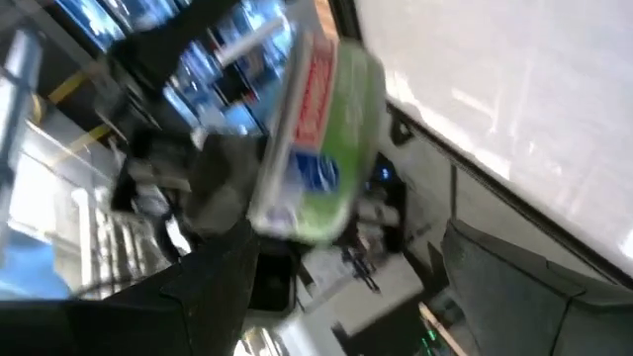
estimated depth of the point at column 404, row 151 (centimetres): 300
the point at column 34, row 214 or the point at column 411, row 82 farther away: point at column 34, row 214
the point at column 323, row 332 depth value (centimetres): 383
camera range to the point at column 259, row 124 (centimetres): 459
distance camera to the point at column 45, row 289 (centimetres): 184
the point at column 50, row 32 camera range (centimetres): 332
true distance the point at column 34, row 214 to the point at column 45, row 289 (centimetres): 129
